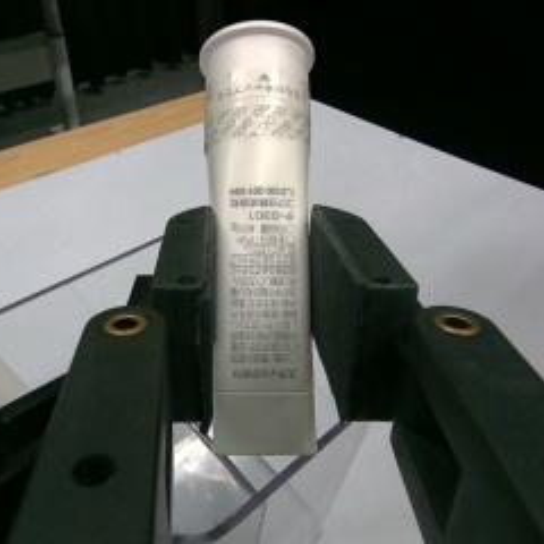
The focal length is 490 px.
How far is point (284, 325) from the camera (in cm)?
9.2
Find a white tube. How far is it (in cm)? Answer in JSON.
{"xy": [259, 239], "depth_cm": 9.1}
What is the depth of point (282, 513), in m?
0.106
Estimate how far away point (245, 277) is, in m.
0.090
